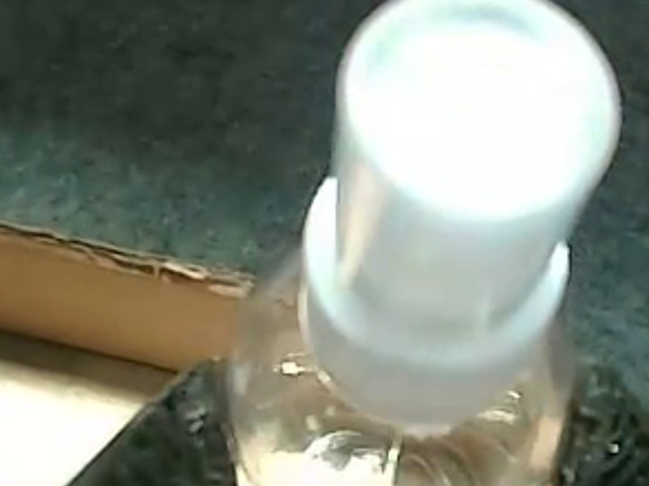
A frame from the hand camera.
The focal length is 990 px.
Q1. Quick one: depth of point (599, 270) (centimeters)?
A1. 22.2 cm.

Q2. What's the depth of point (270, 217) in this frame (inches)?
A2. The depth is 9.2 in.

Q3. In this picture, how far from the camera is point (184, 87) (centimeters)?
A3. About 25.1 cm.

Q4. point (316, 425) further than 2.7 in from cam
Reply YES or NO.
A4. YES

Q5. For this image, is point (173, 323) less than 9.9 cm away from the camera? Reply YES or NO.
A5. NO

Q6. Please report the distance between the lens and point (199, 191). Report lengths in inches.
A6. That's 9.3 in.

